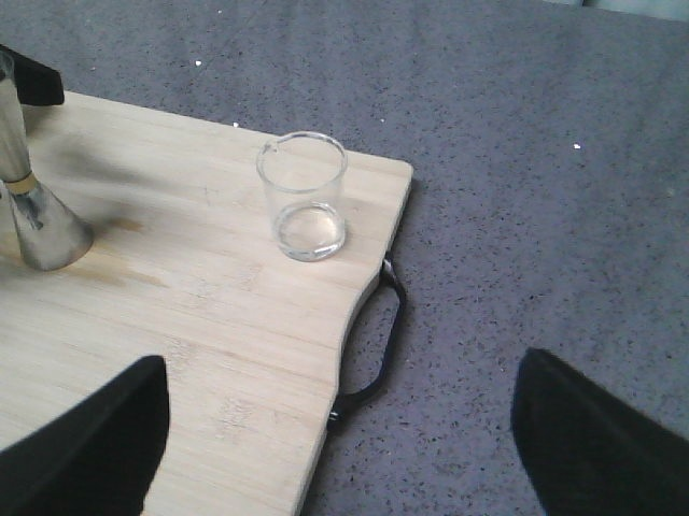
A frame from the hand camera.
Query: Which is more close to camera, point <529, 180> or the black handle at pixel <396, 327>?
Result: the black handle at pixel <396, 327>
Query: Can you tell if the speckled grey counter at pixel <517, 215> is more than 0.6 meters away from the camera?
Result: nope
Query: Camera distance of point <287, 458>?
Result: around 0.238 meters
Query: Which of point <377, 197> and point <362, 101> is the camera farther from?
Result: point <362, 101>
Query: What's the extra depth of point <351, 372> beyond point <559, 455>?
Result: around 0.189 meters
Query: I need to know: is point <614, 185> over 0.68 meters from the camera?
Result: nope
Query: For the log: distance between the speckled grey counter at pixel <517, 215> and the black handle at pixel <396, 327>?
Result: around 0.134 meters
